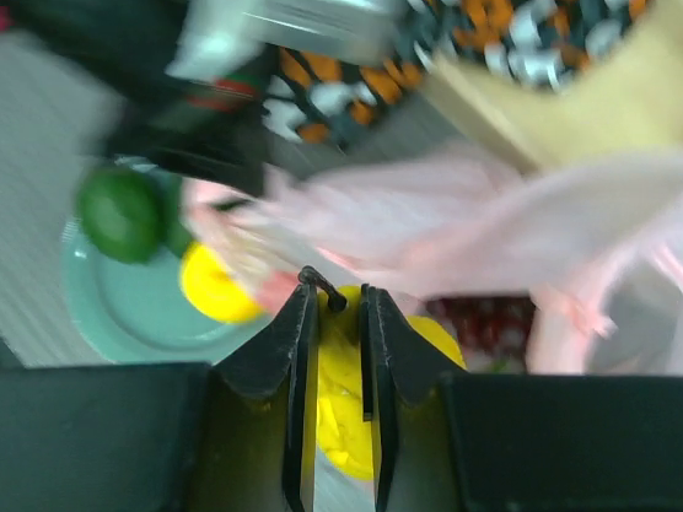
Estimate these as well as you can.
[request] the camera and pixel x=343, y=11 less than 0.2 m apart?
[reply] Yes
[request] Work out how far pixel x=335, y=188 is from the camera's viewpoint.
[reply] 0.284 m
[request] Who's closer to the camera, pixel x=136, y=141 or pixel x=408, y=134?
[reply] Pixel x=136, y=141
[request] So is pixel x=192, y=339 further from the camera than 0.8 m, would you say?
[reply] No
